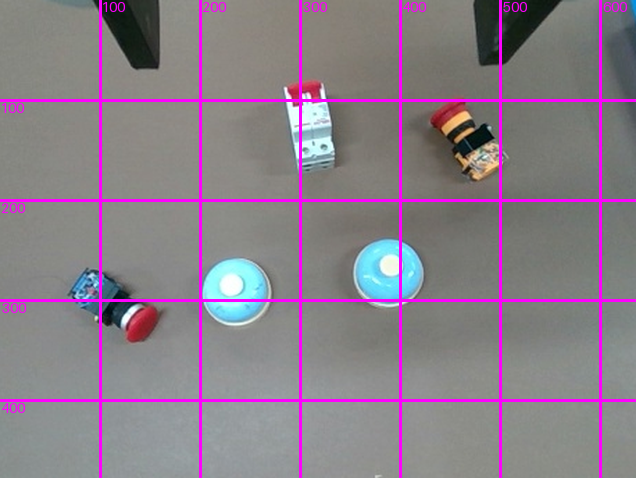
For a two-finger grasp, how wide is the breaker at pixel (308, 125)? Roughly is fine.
0.04 metres
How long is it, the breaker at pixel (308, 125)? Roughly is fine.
0.08 metres
